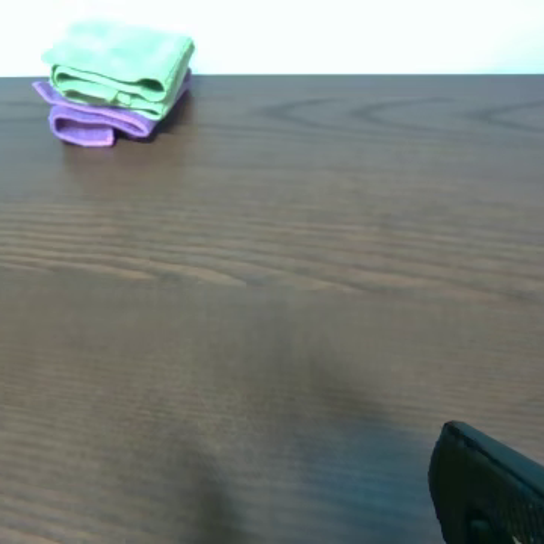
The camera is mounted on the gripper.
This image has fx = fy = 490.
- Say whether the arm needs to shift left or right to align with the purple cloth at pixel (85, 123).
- Left.
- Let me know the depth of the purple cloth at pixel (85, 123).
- 470 mm.
